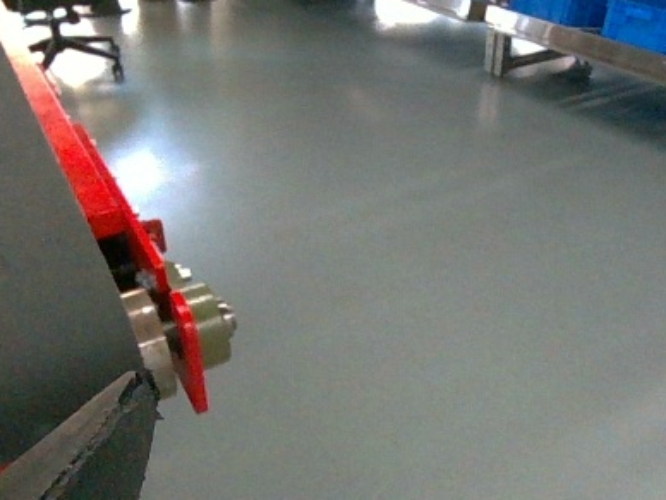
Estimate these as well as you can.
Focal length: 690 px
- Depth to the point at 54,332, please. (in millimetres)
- 471 mm
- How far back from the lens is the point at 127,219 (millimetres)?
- 587 mm
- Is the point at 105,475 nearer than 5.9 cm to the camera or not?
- No
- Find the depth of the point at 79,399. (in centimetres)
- 46.4 cm
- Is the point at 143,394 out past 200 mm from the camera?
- No
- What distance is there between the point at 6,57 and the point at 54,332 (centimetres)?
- 66.9 cm
